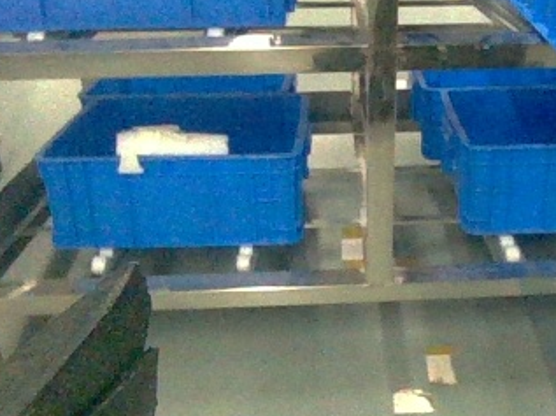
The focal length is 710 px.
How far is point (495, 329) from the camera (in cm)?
139.5
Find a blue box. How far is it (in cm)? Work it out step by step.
Pixel: (239, 199)
Endpoints: (43, 175), (306, 168)
Apparent size = sqrt((306 - 43)^2 + (175 - 168)^2) = 263 px
Physical size ≈ 41.4 cm
Distance = focal length * physical size / apparent size = 710 * 41.4 / 263 = 111.8 cm
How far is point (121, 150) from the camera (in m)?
1.121
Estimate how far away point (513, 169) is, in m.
1.171
